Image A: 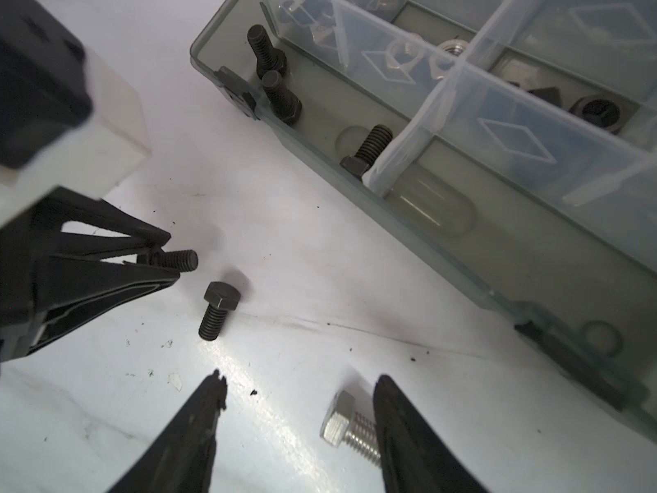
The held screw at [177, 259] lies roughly 12.8 centimetres from the fingertips.
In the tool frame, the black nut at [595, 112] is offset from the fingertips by 15.4 centimetres to the right, 7.5 centimetres up and 8.6 centimetres forward.
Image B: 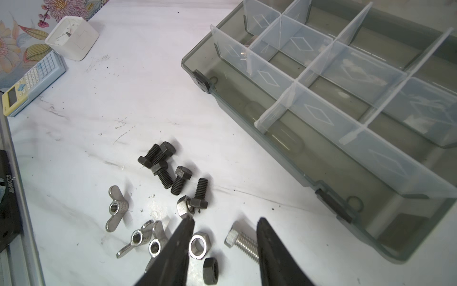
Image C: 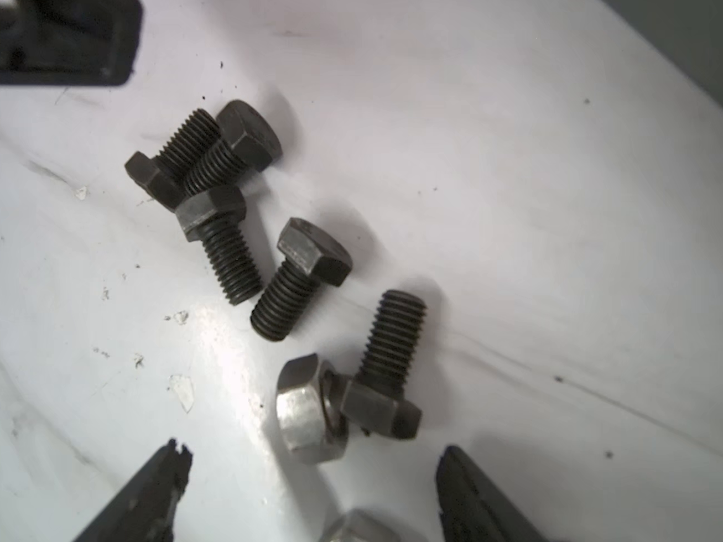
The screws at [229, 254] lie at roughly 11.8 centimetres from the camera.
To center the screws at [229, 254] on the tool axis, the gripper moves 2.3 centimetres to the left and 3.4 centimetres up.
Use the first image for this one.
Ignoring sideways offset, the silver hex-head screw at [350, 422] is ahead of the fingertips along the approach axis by 2.2 centimetres.
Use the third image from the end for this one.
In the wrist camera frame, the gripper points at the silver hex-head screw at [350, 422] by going down.
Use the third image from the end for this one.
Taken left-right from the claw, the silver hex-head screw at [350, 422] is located 2.9 centimetres to the right.
